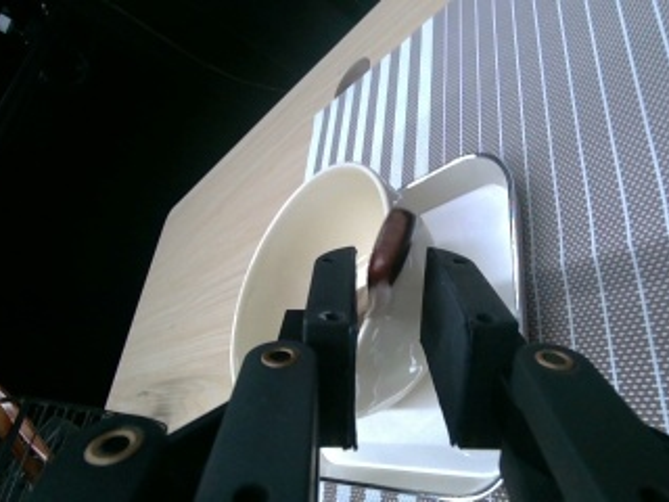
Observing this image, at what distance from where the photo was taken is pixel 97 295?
1236 mm

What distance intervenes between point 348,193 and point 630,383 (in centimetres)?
14.1

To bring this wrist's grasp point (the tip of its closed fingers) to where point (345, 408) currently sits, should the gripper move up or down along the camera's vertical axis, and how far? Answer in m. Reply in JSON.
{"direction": "down", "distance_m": 0.021}

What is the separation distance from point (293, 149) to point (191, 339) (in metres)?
0.235

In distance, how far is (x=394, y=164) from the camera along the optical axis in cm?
30.6

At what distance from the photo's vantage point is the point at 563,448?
0.171 ft

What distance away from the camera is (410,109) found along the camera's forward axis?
0.314 meters

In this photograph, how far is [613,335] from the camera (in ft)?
0.512

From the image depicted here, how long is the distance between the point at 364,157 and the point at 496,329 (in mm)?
282

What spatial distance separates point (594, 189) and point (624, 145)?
2.0cm

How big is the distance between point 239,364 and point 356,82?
27.6 cm

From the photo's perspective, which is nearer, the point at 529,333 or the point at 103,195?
the point at 529,333

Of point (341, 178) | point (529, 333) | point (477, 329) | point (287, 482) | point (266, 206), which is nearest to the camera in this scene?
point (287, 482)

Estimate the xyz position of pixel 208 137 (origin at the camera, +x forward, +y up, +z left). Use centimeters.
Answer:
(152.9, 38.2, 42.3)

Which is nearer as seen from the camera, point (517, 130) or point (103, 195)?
point (517, 130)

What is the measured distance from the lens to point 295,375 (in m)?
0.064

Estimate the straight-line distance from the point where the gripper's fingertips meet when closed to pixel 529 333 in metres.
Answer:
0.100

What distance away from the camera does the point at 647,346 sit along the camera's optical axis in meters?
0.147

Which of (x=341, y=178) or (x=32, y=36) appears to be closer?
(x=341, y=178)

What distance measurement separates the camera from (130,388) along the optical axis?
631 millimetres

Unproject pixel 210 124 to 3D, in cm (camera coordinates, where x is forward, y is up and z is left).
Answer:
(154.3, 42.8, 42.0)

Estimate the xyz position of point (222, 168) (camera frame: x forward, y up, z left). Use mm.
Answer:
(662, 120, 162)

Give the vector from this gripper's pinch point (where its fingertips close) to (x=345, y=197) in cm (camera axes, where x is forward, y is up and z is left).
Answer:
(11.7, 3.3, 0.5)

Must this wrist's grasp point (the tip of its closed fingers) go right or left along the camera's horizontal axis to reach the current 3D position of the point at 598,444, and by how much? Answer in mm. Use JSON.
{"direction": "right", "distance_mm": 19}

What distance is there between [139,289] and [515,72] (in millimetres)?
1265

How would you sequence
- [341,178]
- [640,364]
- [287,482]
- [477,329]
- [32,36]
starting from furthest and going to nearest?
[32,36] → [341,178] → [640,364] → [477,329] → [287,482]

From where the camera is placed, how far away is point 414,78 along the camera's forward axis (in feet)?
1.062
